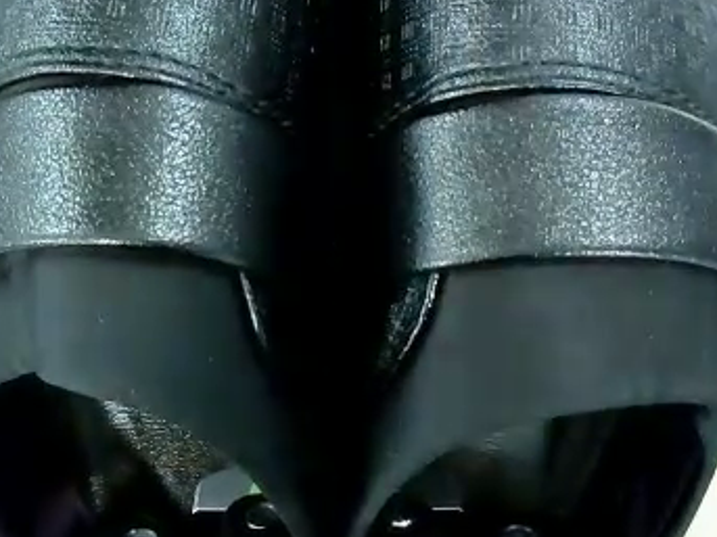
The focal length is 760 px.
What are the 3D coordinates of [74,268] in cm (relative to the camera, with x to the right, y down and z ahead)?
(-3.6, 0.0, 9.0)

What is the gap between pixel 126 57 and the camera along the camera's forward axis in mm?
94

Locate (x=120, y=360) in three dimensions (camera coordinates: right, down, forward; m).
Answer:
(-0.029, 0.012, 0.090)

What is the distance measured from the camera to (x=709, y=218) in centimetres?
9.3

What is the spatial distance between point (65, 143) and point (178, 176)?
16 millimetres

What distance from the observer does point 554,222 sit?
0.09m

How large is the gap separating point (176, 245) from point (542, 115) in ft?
0.16

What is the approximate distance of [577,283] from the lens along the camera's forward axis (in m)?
0.09

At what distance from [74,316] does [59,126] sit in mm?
25

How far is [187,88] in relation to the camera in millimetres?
96

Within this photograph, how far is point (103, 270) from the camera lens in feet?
0.30

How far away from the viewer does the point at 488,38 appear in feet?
0.32

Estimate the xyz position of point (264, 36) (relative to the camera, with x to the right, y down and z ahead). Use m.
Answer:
(-0.013, -0.033, 0.103)

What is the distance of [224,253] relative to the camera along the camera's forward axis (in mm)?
95

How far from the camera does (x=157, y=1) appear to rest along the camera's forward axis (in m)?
0.10

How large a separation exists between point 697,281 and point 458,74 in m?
0.04

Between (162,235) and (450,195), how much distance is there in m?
0.04
